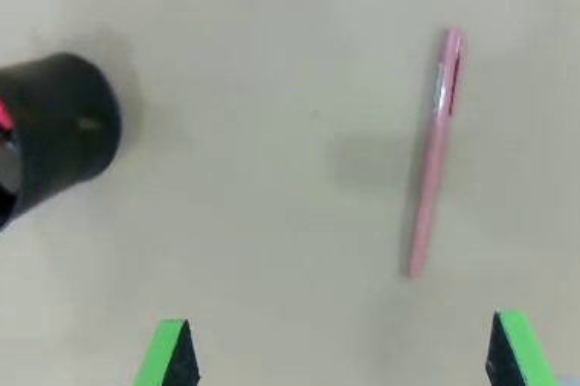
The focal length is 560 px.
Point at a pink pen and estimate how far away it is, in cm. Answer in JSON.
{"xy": [451, 55], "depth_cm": 28.1}
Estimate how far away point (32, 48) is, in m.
0.315
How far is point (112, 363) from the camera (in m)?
0.372
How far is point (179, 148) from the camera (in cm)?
31.9
